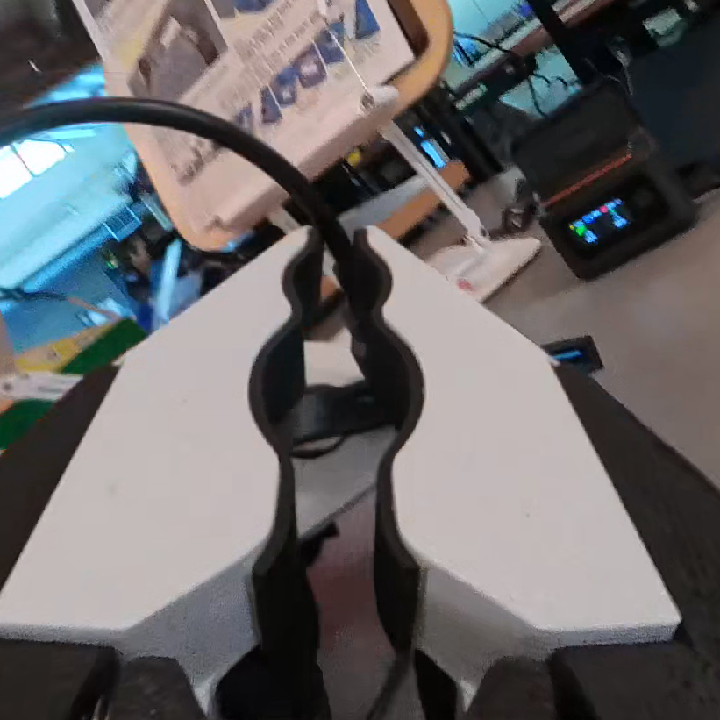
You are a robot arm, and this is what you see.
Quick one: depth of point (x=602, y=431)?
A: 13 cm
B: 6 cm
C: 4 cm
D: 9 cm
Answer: D
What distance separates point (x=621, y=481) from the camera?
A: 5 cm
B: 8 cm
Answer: B
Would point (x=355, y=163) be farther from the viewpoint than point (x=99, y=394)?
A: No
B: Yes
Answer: B
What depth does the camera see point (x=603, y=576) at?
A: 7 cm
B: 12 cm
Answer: A
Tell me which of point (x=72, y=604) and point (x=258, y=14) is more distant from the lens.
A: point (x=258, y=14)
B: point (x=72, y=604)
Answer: A
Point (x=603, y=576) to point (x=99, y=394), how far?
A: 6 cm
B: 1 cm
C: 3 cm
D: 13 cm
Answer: A
